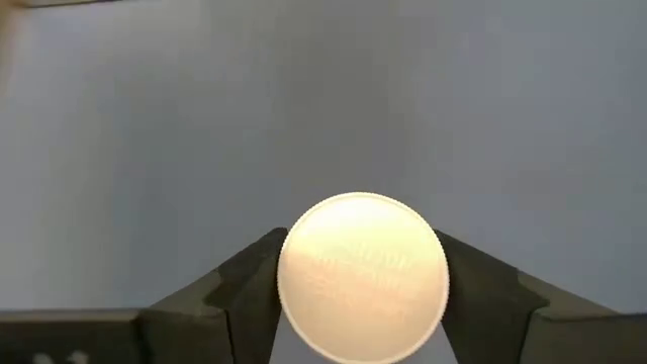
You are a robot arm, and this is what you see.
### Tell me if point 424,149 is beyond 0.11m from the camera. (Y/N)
Y.

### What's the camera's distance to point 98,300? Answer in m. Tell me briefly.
0.239m from the camera.

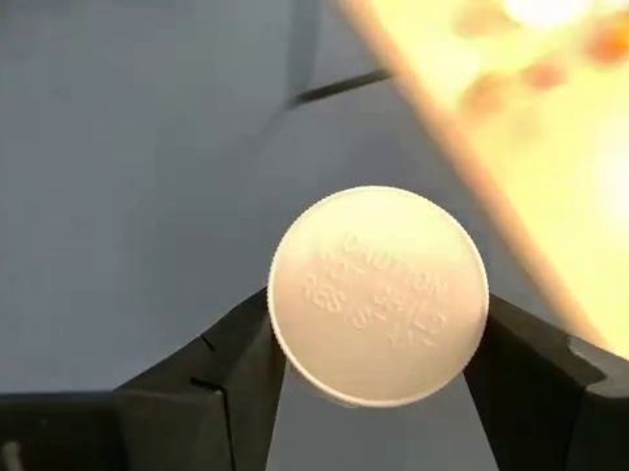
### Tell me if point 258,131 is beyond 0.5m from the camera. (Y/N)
N.

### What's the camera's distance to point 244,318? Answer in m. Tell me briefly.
0.084m from the camera.

